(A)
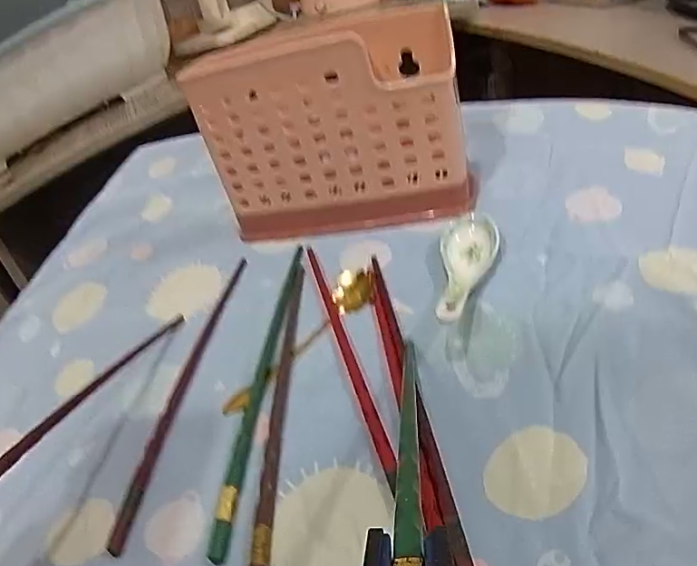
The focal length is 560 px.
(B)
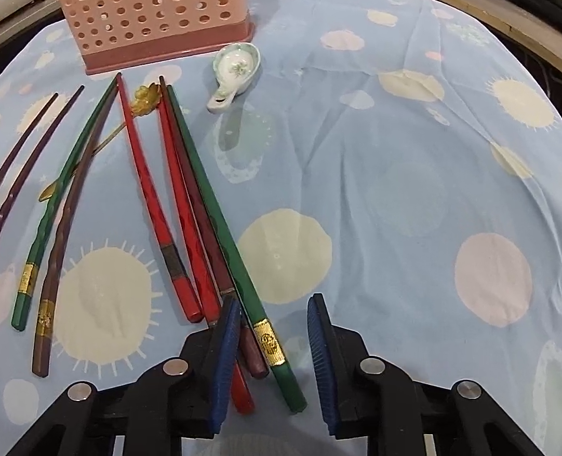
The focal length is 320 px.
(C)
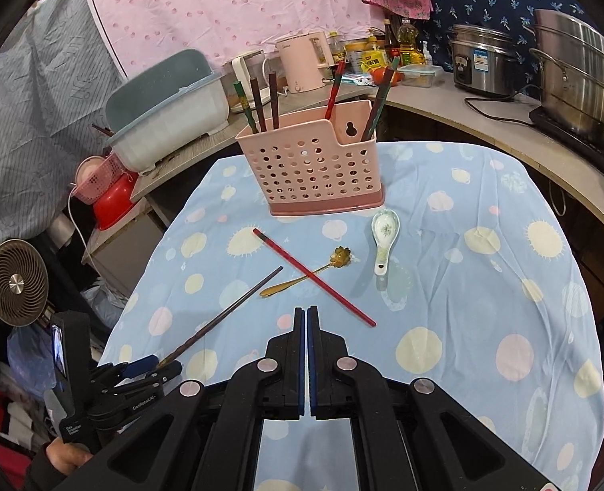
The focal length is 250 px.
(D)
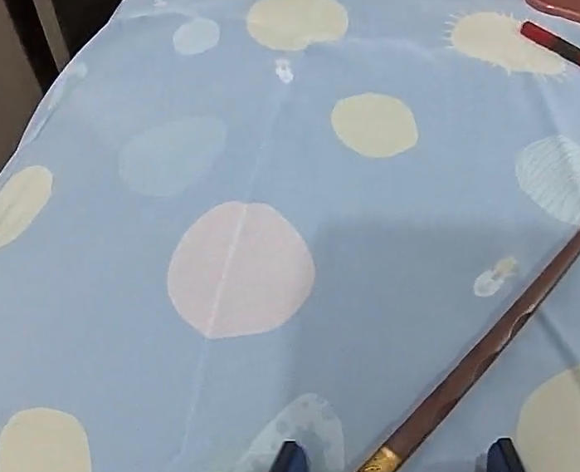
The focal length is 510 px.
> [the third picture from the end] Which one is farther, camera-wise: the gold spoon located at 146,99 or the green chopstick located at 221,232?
the gold spoon
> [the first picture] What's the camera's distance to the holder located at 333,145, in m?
approximately 0.381 m
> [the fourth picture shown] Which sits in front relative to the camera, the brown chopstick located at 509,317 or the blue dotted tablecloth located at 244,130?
the brown chopstick
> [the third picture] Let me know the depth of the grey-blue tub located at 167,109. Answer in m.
approximately 0.554 m
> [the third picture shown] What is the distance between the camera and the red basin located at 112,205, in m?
approximately 0.679 m
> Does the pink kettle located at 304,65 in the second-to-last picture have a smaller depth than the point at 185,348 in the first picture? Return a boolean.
false
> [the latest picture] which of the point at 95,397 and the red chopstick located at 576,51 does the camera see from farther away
the red chopstick located at 576,51
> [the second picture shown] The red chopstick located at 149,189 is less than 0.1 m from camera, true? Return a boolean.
false
